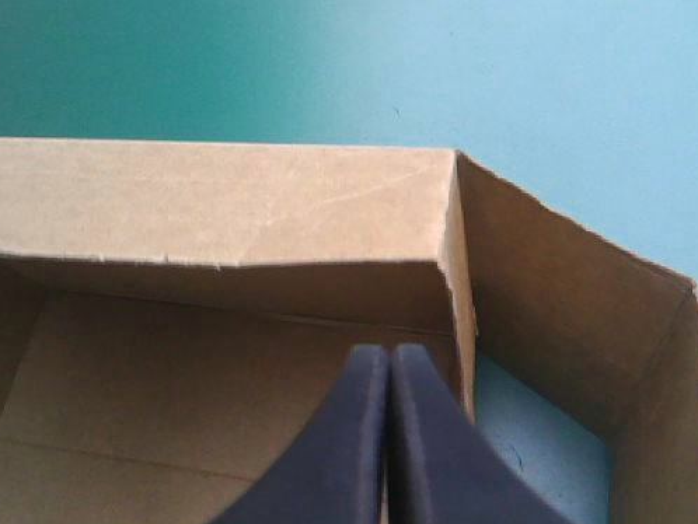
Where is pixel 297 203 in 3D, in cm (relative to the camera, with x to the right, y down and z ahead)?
(-1.8, -2.1, 24.5)

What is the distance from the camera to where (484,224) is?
31.7cm

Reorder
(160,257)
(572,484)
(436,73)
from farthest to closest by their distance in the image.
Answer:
(436,73) → (572,484) → (160,257)

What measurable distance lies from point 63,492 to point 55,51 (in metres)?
0.382

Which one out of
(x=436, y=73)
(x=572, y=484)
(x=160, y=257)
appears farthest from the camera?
(x=436, y=73)

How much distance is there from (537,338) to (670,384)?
80 mm

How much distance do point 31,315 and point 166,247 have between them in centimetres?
28.9

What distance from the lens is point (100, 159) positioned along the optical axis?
28.1cm

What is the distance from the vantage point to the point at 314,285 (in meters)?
0.371

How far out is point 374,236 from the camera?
22.8cm

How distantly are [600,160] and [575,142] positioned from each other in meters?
0.023

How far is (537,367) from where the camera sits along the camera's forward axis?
386 millimetres

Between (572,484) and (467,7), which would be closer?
(572,484)

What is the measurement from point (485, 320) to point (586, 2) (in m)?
0.312

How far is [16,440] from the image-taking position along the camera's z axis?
0.442 metres

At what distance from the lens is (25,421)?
447 millimetres

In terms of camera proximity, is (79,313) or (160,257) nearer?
(160,257)

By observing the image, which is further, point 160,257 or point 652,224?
point 652,224

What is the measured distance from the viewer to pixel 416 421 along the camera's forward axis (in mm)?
93

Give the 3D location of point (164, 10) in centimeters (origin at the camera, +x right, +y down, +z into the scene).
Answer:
(-16.5, -22.5, 61.6)

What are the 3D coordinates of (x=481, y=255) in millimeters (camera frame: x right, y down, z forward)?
(65, -3, 338)

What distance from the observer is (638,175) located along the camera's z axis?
463 mm

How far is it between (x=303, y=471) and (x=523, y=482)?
2.5cm
